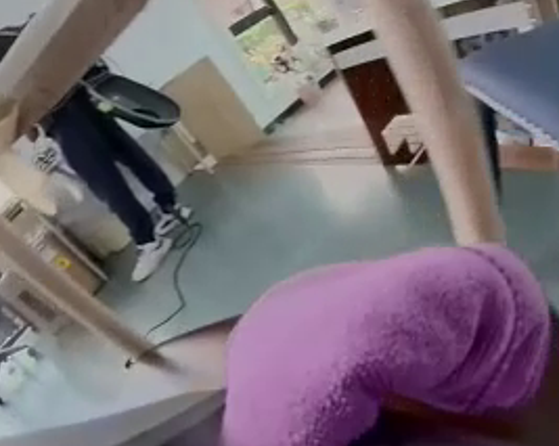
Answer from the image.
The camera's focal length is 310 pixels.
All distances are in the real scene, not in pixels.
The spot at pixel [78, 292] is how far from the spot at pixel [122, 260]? approx. 1.83 m
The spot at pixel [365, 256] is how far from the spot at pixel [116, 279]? approx. 1.49 m
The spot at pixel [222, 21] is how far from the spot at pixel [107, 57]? approx. 1.15 m
